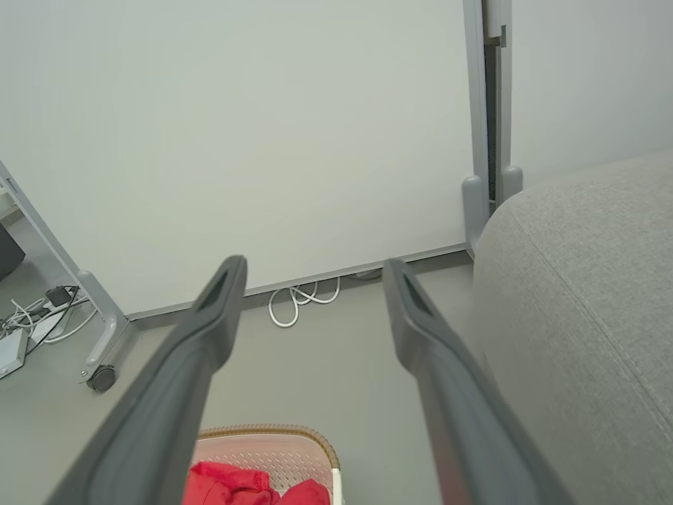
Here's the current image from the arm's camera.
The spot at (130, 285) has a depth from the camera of 85.2 centimetres.
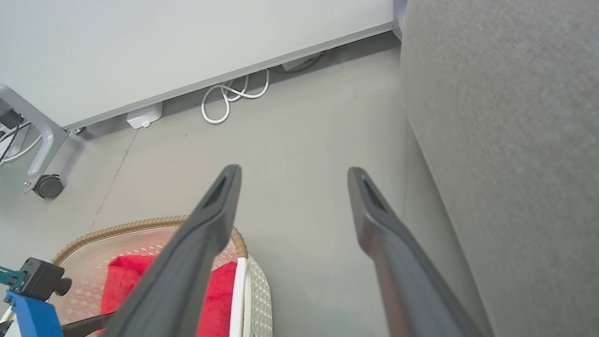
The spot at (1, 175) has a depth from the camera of 82.6 centimetres.
